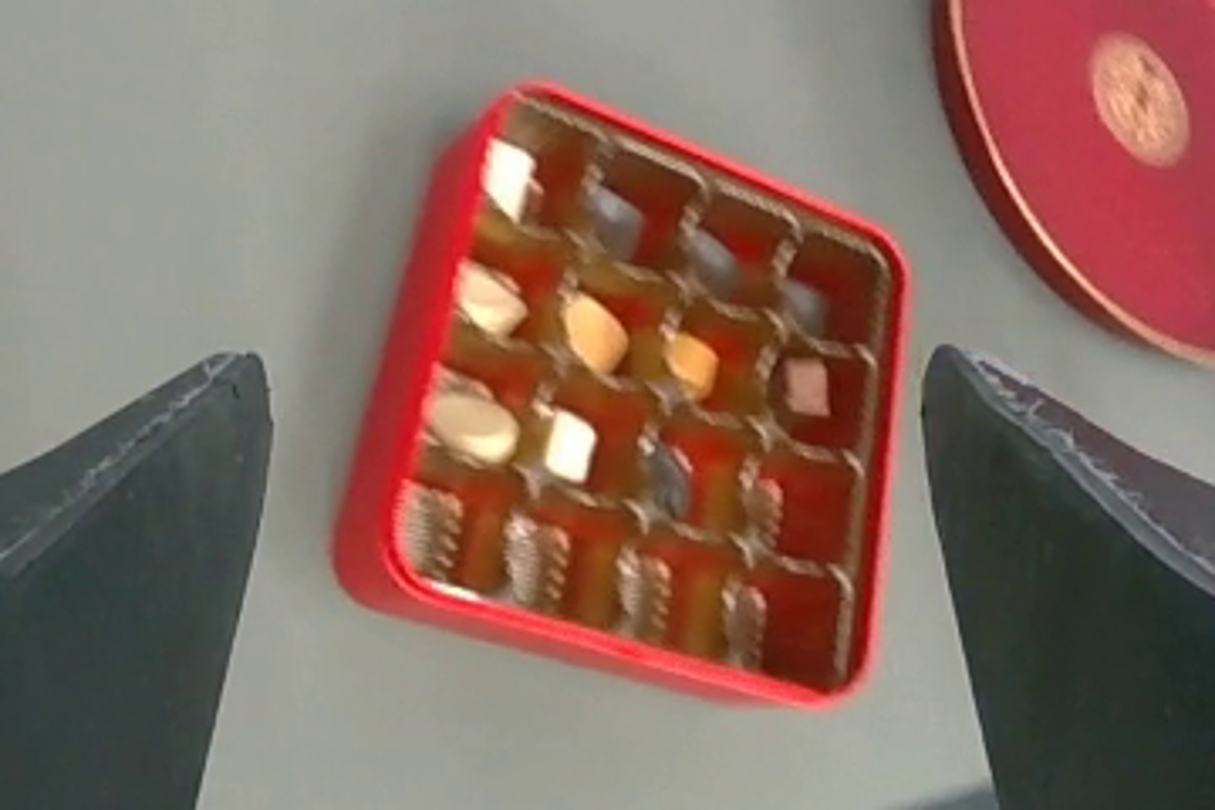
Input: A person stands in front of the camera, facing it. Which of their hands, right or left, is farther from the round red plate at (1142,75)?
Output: Right.
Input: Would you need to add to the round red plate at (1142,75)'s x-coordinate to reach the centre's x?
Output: No.
